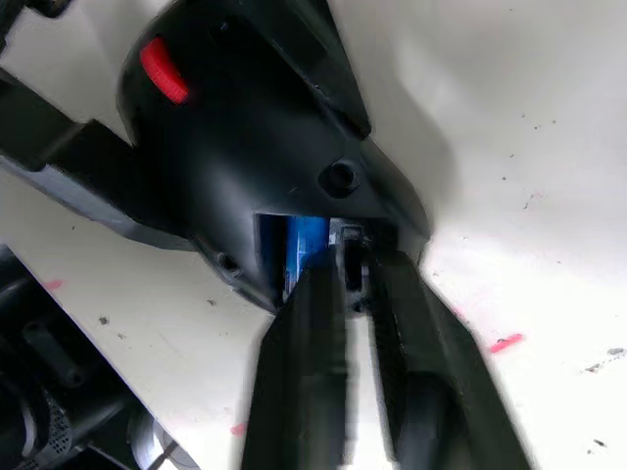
How far are the blue battery at (305, 240) and the receiver at (352, 261) from each other? In cm, please.
about 1.4 cm
How far is the receiver at (352, 261) from me, looking through this camera? In cm, please.
about 10.0 cm
How far is the surface at (25, 106) from where the picture was taken? In cm, please.
about 9.6 cm
Camera distance of the surface at (562, 29)? In cm, please.
about 9.4 cm
Let me know the depth of the surface at (253, 122). In cm, please.
about 9.0 cm
